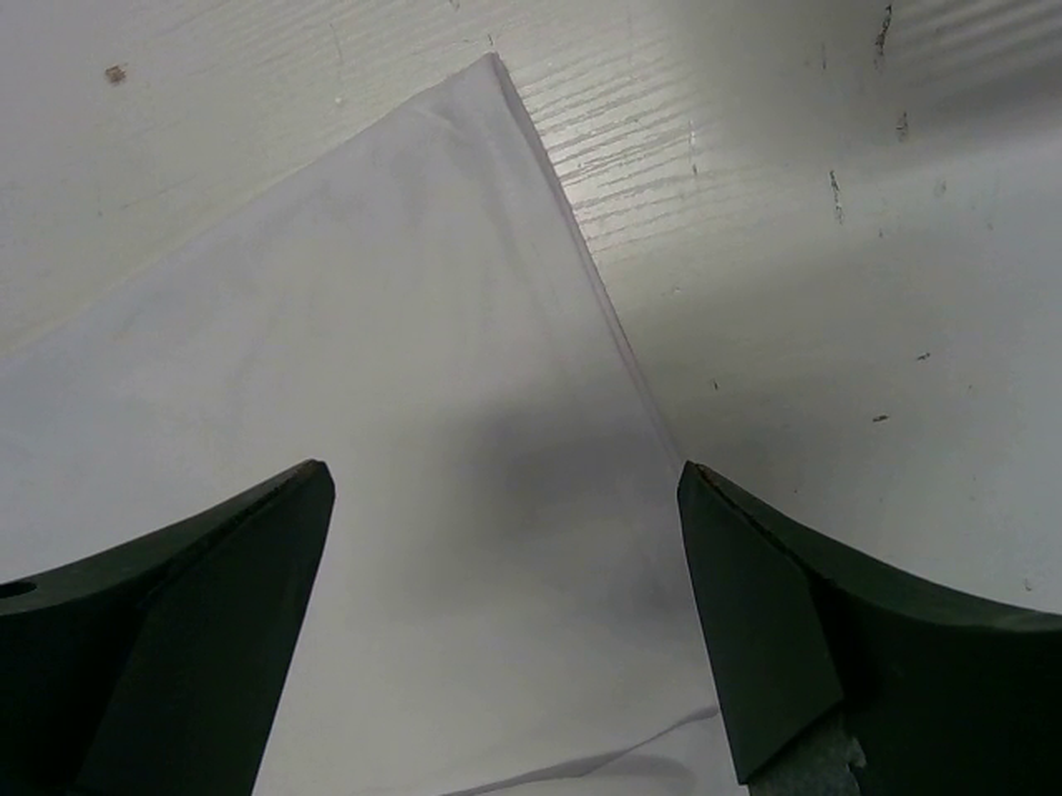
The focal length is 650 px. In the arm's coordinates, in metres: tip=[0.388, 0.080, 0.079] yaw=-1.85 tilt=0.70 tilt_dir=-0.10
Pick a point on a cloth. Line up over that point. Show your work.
Cloth: at (400, 322)
Where the gripper would land: (542, 419)
Gap right in the picture ≈ -0.046 m
Gap up in the picture ≈ 0.030 m
Picture right, in the arm's axes = (cos(yaw), sin(yaw)) = (cos(-1.85), sin(-1.85)) = (-0.276, -0.961)
Picture up, in the arm's axes = (-sin(yaw), cos(yaw)) = (0.961, -0.276)
Move = gap right * picture right + gap up * picture up = -0.046 * (-0.276, -0.961) + 0.030 * (0.961, -0.276) = (0.042, 0.036) m
Goal = tip + move = (0.388, 0.080) + (0.042, 0.036) = (0.430, 0.116) m
Distance to move = sqrt(0.042^2 + 0.036^2) = 0.055 m
Already lined up (within 0.02 m)? 0.055 >= 0.02, so no
